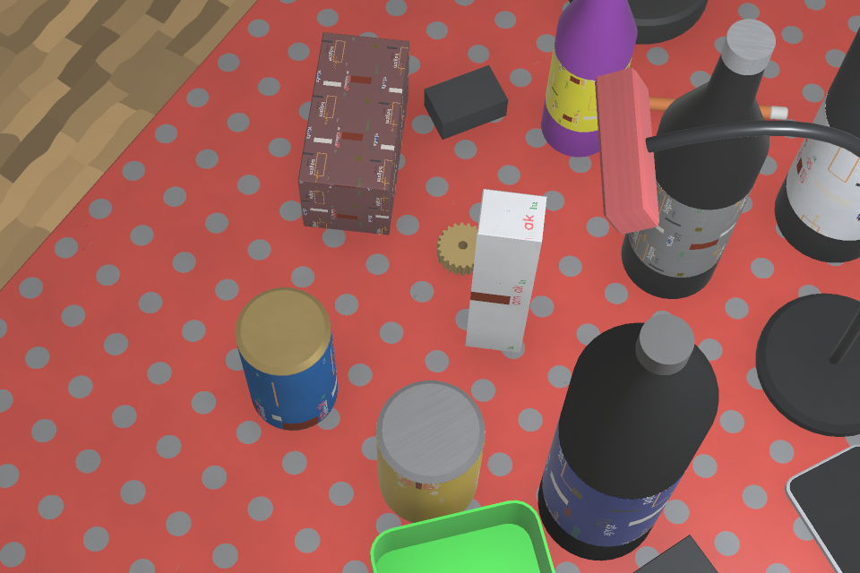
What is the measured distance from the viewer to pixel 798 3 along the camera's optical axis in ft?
4.139

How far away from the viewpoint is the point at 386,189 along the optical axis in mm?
1090

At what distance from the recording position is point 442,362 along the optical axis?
3.651ft

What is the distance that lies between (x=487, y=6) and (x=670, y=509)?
467 mm

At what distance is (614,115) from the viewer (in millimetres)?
809

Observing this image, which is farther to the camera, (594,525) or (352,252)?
(352,252)

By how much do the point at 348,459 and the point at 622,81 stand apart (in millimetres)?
398

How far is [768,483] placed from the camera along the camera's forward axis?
3.532 feet

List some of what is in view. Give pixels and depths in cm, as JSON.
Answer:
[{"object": "gear", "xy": [454, 246], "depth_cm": 113.9}, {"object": "can", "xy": [288, 357], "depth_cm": 98.1}]

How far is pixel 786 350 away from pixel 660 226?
15.1cm

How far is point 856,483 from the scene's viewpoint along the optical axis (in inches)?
42.09

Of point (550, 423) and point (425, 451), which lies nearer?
point (425, 451)

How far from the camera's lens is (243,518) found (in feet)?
3.470

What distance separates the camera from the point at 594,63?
3.500 feet

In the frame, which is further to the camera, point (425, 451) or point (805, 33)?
point (805, 33)

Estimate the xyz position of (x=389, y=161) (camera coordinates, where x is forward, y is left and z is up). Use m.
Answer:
(1.099, 0.031, 0.095)

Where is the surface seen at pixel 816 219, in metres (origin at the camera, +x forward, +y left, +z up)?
(1.109, -0.297, 0.051)

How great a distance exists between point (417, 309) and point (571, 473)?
0.253m
